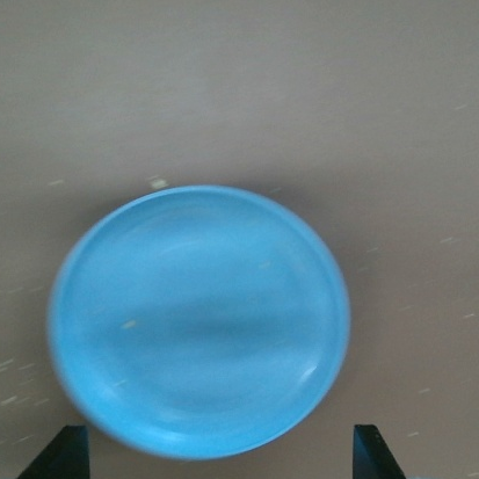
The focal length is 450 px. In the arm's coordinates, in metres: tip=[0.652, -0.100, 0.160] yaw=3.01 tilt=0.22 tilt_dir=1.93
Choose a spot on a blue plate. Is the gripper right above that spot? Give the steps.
Blue plate: at (198, 314)
Spot straight below the gripper: (212, 289)
Gap right in the picture ≈ -0.011 m
Gap up in the picture ≈ -0.019 m
Picture right, in the arm's axes = (cos(yaw), sin(yaw)) = (cos(3.01), sin(3.01)) = (-0.991, 0.131)
Picture up, in the arm's axes = (-sin(yaw), cos(yaw)) = (-0.131, -0.991)
Move = gap right * picture right + gap up * picture up = -0.011 * (-0.991, 0.131) + (-0.019) * (-0.131, -0.991) = (0.013, 0.017) m
New position = tip + move = (0.652, -0.100) + (0.013, 0.017) = (0.665, -0.083) m
Distance to move = sqrt(0.013^2 + 0.017^2) = 0.021 m
Lined up (within 0.02 m)? 0.021 >= 0.02, so no
